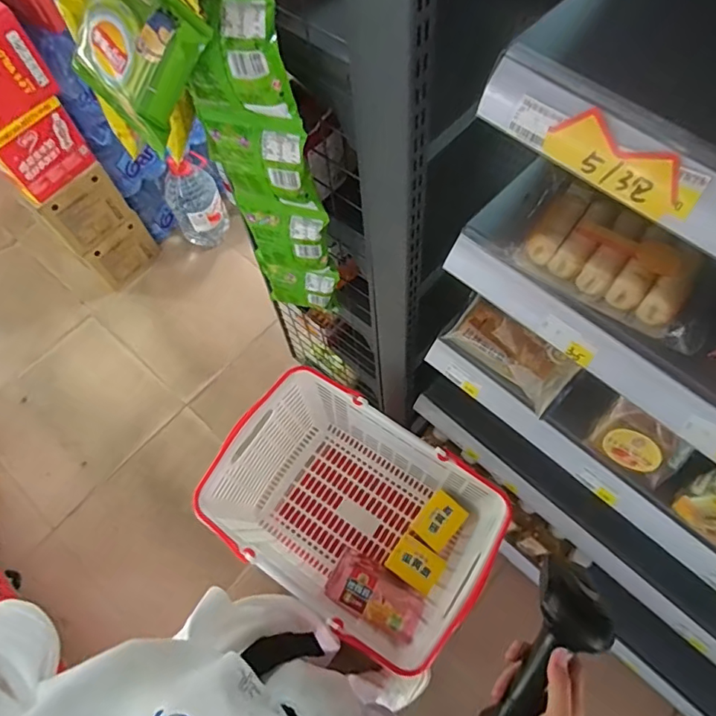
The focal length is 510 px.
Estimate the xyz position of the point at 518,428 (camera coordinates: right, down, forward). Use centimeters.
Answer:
(23.3, 10.2, 74.6)

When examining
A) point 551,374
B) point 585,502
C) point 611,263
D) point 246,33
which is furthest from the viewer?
point 585,502

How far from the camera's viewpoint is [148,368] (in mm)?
1524

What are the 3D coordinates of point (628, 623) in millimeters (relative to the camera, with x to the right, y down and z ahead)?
(611, 599, 1160)

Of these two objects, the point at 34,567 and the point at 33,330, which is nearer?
the point at 34,567

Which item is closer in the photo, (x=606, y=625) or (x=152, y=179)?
(x=606, y=625)

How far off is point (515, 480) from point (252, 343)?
890 mm

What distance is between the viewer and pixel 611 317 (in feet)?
1.672

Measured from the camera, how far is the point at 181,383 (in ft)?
5.065

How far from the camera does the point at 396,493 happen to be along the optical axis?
981mm

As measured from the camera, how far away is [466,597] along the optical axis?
0.740m

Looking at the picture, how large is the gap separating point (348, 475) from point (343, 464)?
2.2 centimetres

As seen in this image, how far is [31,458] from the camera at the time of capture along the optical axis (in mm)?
1453

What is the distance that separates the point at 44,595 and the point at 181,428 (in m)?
0.515

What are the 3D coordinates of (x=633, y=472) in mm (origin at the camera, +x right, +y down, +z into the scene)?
(357, 148, 664)

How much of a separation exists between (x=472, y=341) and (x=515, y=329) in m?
0.061

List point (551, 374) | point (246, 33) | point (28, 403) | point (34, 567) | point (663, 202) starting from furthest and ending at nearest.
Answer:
point (28, 403), point (34, 567), point (551, 374), point (246, 33), point (663, 202)

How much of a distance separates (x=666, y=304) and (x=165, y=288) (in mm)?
1485

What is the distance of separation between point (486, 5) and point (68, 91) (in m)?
1.103

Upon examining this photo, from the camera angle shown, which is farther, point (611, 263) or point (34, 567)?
point (34, 567)

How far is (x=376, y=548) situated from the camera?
3.135 feet

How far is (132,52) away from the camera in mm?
419

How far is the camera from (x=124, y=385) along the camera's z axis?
150.8 cm
